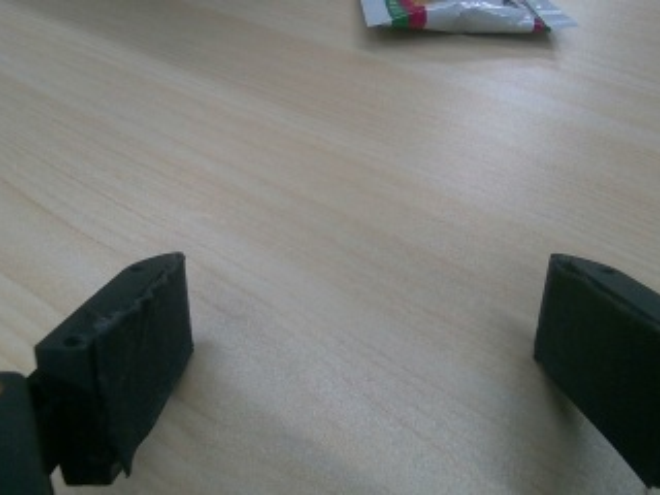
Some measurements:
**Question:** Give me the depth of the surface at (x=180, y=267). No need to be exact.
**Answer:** 8 centimeters

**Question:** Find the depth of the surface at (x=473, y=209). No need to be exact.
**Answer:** 13 centimeters

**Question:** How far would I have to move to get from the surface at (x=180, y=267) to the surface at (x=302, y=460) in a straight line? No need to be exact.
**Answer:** 4 centimeters

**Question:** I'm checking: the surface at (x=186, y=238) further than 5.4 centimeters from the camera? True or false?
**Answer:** true

